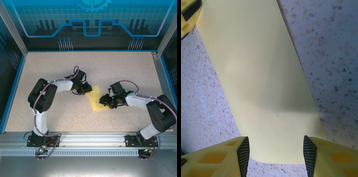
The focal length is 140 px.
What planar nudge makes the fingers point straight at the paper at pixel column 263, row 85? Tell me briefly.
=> About 0 inches left and 1 inch up.
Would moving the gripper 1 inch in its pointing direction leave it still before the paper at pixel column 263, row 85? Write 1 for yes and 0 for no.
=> 1
